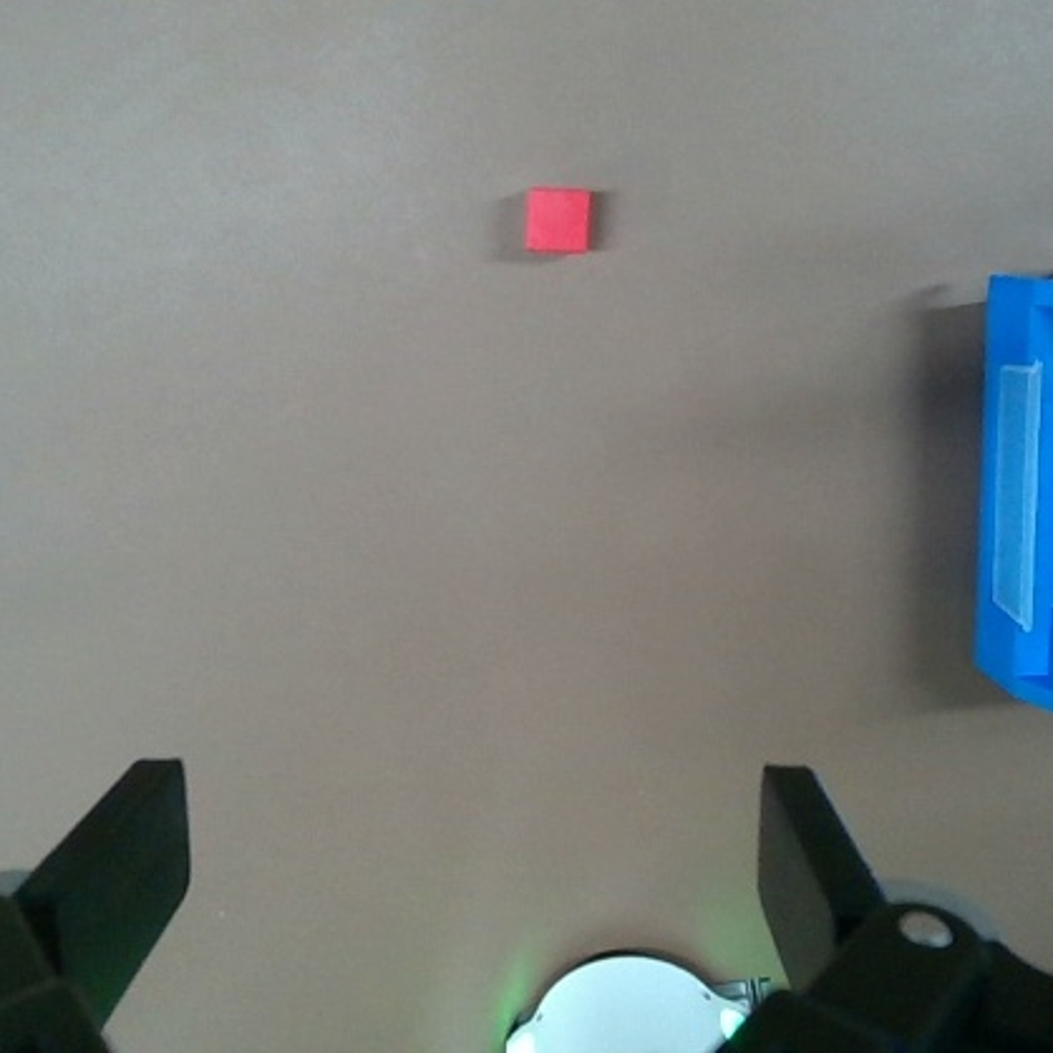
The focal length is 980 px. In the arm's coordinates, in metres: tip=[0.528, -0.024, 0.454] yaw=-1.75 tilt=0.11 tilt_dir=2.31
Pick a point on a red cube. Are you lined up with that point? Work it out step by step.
Red cube: pixel (555, 210)
Spot straight below the gripper: (563, 435)
Offset right in the picture ≈ -0.002 m
Offset up in the picture ≈ 0.132 m
Picture right, in the arm's axes = (cos(yaw), sin(yaw)) = (cos(-1.75), sin(-1.75)) = (-0.178, -0.984)
Picture up, in the arm's axes = (-sin(yaw), cos(yaw)) = (0.984, -0.178)
Move = offset right × picture right + offset up × picture up = -0.002 × (-0.178, -0.984) + 0.132 × (0.984, -0.178) = (0.130, -0.022) m
Goal = tip + move = (0.528, -0.024) + (0.130, -0.022) = (0.658, -0.046) m
Length of the move = √(0.130² + (-0.022)²) = 0.132 m
Lined up (within 0.02 m)? 0.132 ≥ 0.02, so no
